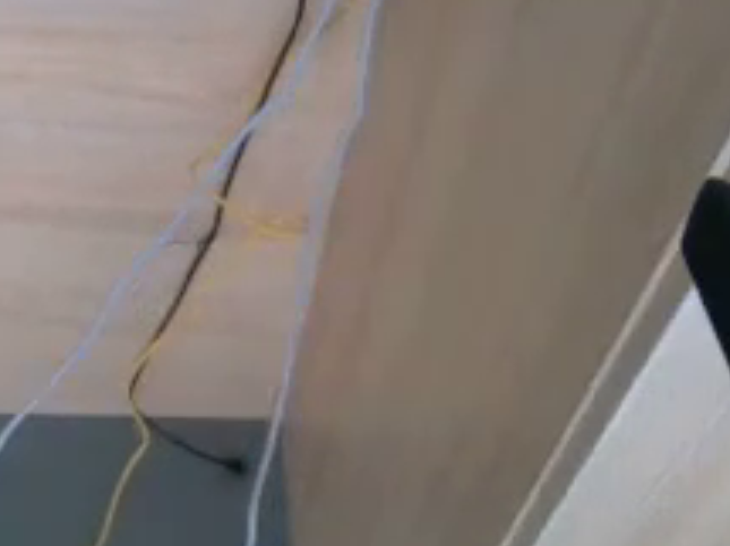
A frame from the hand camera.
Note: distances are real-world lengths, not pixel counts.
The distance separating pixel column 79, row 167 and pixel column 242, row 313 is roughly 23.9 cm.
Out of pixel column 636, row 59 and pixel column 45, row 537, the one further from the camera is pixel column 45, row 537.
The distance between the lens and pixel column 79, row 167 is 97.0 cm.
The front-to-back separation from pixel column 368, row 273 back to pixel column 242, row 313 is 21.9 cm.
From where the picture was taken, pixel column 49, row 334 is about 112.1 cm away.
